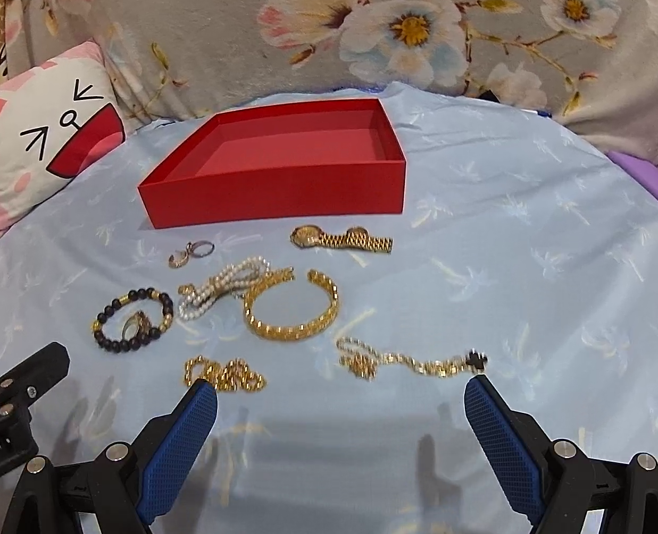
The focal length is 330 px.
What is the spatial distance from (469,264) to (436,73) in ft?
1.526

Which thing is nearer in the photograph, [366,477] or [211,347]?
[366,477]

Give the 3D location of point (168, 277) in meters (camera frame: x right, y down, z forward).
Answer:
(-0.126, 0.006, 0.238)

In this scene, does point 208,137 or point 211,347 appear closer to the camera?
point 211,347

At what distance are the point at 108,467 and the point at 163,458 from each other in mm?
16

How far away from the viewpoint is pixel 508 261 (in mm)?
225

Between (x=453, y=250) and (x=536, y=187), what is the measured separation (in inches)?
7.16

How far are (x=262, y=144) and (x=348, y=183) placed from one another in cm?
23.4

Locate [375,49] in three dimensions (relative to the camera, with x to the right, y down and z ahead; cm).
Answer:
(7.7, -38.9, 49.0)

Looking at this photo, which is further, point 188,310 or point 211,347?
point 188,310

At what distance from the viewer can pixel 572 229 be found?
257 mm

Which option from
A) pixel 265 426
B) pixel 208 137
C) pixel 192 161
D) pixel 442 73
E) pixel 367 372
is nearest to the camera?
pixel 265 426

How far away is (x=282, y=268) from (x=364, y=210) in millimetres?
92

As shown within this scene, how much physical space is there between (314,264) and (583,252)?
0.236 m

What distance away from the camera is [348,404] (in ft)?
0.499

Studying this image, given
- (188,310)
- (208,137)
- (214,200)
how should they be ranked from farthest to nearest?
1. (208,137)
2. (214,200)
3. (188,310)

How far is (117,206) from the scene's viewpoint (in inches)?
13.98

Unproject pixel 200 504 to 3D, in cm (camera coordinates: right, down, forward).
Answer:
(-6.0, 10.6, 11.3)

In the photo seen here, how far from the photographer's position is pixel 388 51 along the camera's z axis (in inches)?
19.22

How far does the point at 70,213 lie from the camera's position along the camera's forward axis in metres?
0.369

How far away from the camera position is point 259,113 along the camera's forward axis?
44.5 cm

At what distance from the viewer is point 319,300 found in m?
0.209

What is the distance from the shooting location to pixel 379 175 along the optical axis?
257 millimetres
